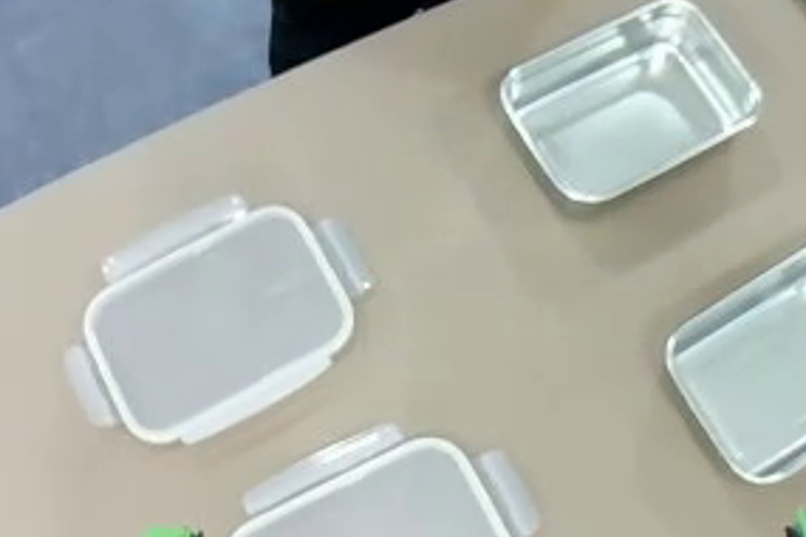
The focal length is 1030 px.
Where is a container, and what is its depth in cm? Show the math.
Location: (632, 97)
Endpoints: (529, 152), (729, 46)
Size in pixels = √((729 − 529)² + (152 − 46)²) = 226 px
True size ≈ 18.2 cm
Distance = focal length × true size / size in pixels = 1030 × 18.2 / 226 = 82.9 cm
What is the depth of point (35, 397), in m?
0.712
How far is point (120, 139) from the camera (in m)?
1.773
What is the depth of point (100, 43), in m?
1.840
